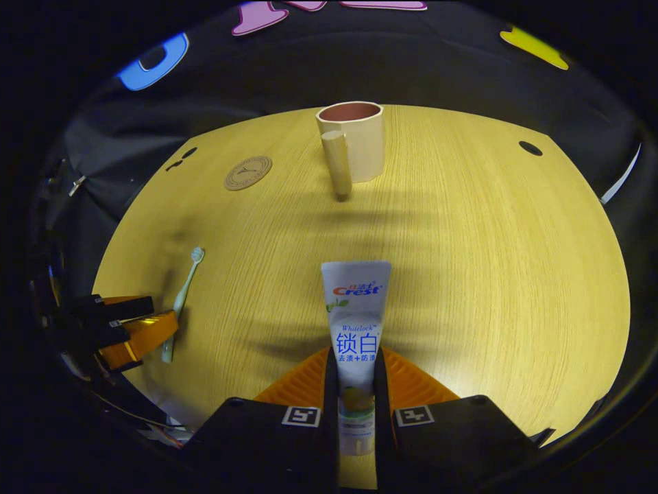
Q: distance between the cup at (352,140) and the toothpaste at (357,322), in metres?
0.204 metres

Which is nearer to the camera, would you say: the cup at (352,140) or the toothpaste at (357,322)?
The toothpaste

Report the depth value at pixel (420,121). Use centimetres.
33.3 centimetres

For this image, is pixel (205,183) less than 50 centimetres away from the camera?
Yes

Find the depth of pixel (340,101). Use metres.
0.413 metres

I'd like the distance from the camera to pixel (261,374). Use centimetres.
17.2 centimetres

